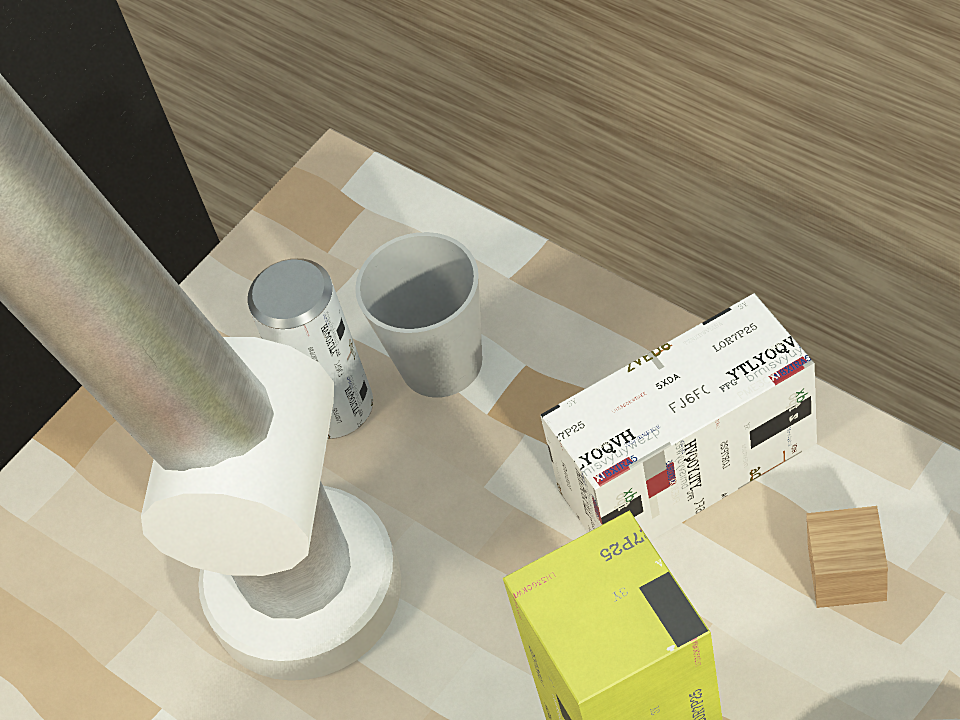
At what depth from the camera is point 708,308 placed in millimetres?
2233

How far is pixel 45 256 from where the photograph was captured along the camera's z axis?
3.004 feet

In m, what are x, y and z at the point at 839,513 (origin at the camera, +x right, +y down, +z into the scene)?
(0.211, 0.090, 1.166)

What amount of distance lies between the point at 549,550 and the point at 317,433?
203mm

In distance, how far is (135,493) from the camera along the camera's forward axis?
130.3 centimetres

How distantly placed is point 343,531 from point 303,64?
142.0cm

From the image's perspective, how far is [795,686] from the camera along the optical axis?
3.786 ft

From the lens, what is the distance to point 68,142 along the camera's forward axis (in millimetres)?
1592

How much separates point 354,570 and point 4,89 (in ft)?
1.406

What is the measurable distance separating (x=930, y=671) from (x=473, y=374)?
13.87 inches

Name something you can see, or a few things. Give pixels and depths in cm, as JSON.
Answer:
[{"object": "can", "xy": [315, 330], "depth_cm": 120.5}, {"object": "cube", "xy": [847, 556], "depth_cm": 115.0}]

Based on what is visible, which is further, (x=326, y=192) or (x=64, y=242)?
(x=326, y=192)

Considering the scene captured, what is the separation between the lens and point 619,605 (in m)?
0.970

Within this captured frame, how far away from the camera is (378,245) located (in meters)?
1.389

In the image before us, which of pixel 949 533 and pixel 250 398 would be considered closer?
pixel 250 398

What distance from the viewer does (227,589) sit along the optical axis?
121.0 centimetres

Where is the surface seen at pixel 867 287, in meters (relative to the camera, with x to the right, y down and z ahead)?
(0.433, -0.081, 2.215)

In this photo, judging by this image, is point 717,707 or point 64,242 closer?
point 64,242
